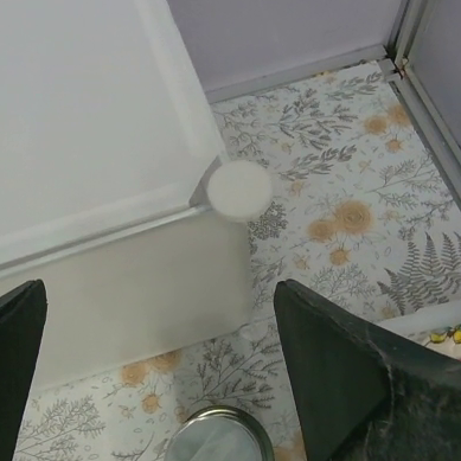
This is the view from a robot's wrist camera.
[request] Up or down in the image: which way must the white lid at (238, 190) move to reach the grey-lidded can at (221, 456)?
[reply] Down.
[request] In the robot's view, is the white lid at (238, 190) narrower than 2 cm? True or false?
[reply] False.
